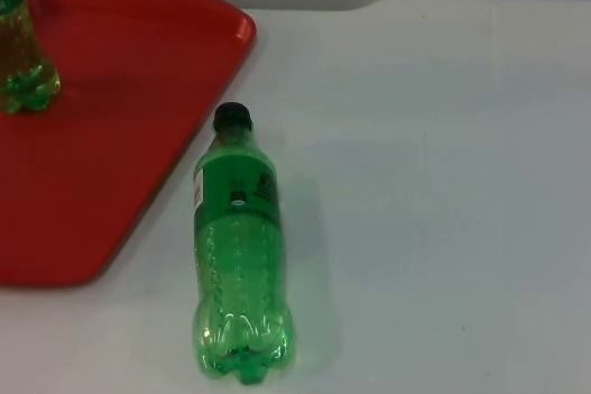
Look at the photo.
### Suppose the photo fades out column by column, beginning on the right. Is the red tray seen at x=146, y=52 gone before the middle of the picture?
no

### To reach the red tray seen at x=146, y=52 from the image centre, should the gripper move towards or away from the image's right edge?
away from

